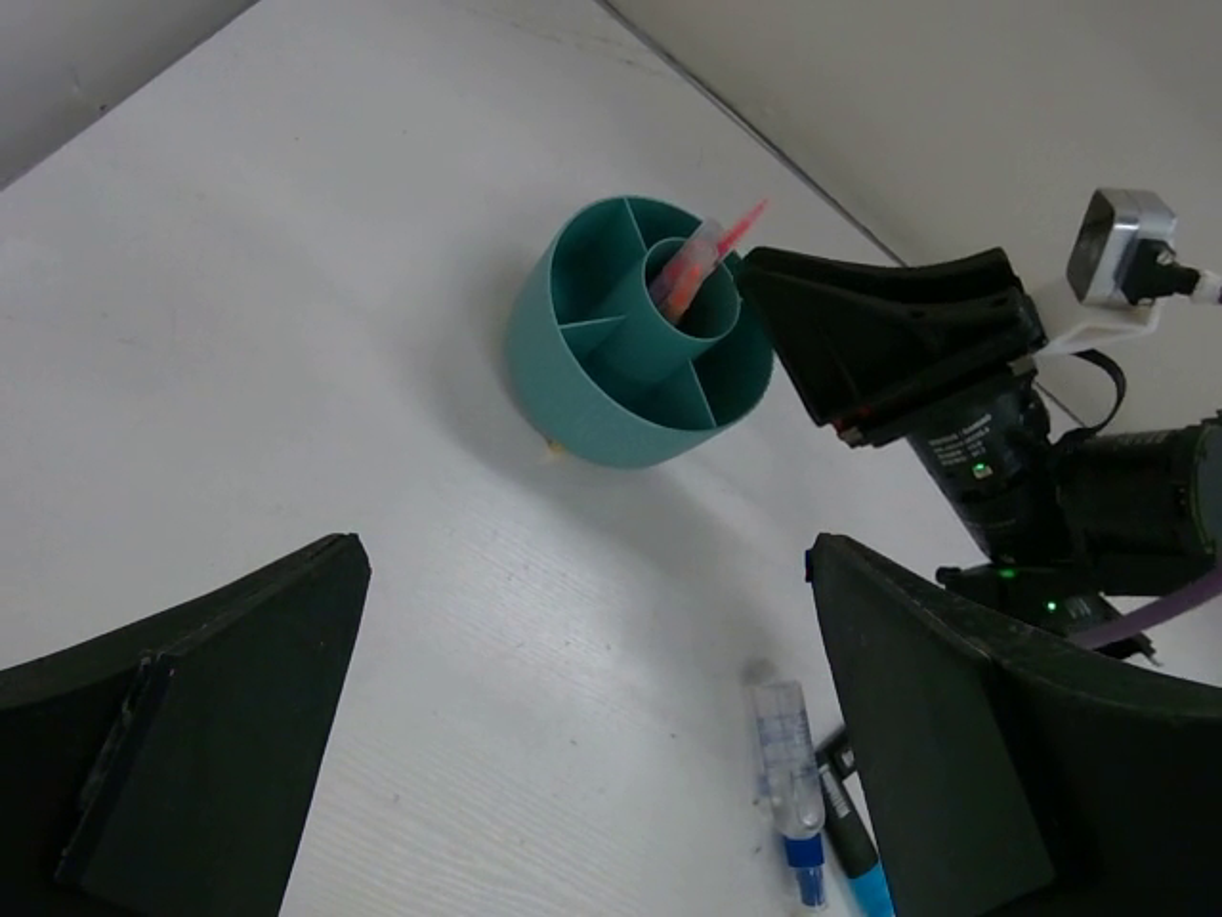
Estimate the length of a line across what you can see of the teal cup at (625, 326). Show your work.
True size ≈ 14.7 cm
Edge pixels: (581, 211), (675, 453)
Size in pixels = sqrt((675 - 581)^2 + (453 - 211)^2) = 260 px
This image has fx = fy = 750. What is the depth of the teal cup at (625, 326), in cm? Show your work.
Depth = focal length * true size / size in pixels = 750 * 14.7 / 260 = 42.4 cm
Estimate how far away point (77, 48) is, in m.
0.408
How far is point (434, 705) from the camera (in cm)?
39.2
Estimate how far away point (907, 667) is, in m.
0.103
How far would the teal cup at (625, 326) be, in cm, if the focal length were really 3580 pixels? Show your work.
Depth = focal length * true size / size in pixels = 3580 * 14.7 / 260 = 202.4 cm
